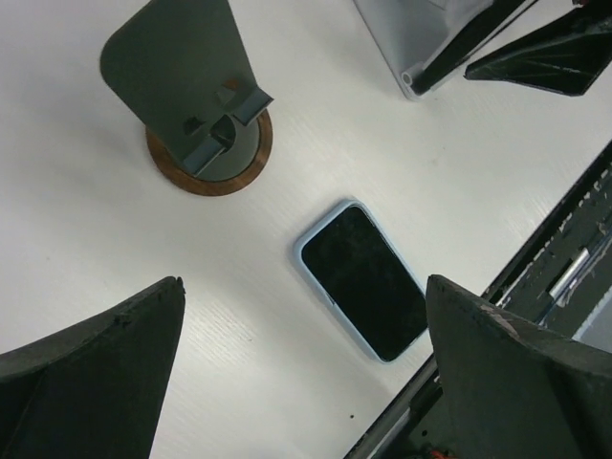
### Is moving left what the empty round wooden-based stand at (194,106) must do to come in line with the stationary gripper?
no

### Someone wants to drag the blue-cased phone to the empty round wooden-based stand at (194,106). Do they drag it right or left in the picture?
left

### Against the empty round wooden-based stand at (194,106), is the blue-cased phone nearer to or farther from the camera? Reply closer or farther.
farther

